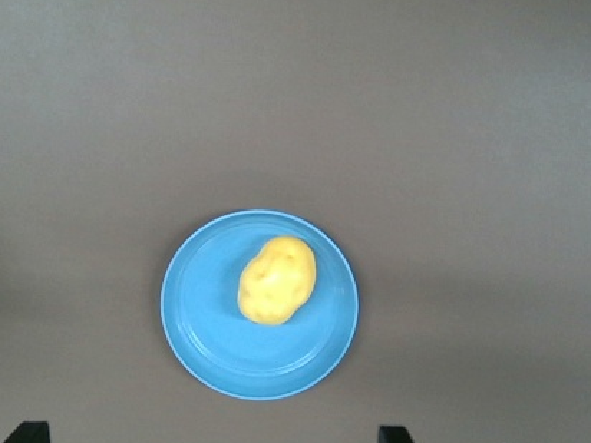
To describe the plate at <247, 360> compared to the lumpy yellow potato at <279, 278> in real life, which word is accurate, bigger or smaller? Answer: bigger
If the arm's fingers were set just wide enough for the lumpy yellow potato at <279, 278>, would they be too wide for the plate at <247, 360>? Answer: no
